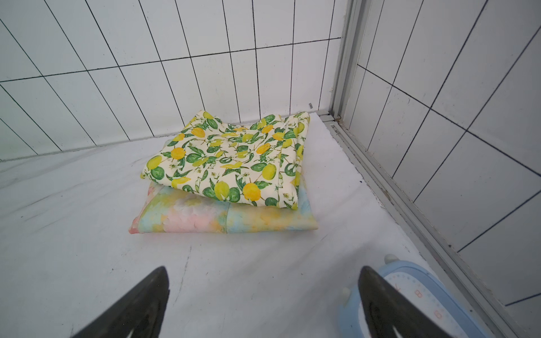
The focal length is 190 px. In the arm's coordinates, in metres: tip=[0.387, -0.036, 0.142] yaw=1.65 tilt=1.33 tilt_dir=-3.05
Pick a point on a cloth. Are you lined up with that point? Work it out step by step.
Cloth: at (222, 161)
Spot straight below the gripper: (268, 335)
Offset right in the picture ≈ -0.061 m
Offset up in the picture ≈ 0.176 m
Picture right, in the arm's axes = (cos(yaw), sin(yaw)) = (cos(1.65), sin(1.65)) = (-0.079, 0.997)
Picture up, in the arm's axes = (-sin(yaw), cos(yaw)) = (-0.997, -0.079)
Move = offset right × picture right + offset up × picture up = -0.061 × (-0.079, 0.997) + 0.176 × (-0.997, -0.079) = (-0.171, -0.075) m
Goal = tip + move = (0.387, -0.036) + (-0.171, -0.075) = (0.216, -0.111) m
Length of the move = √((-0.171)² + (-0.075)²) = 0.187 m
Lined up (within 0.02 m)? 0.187 ≥ 0.02, so no
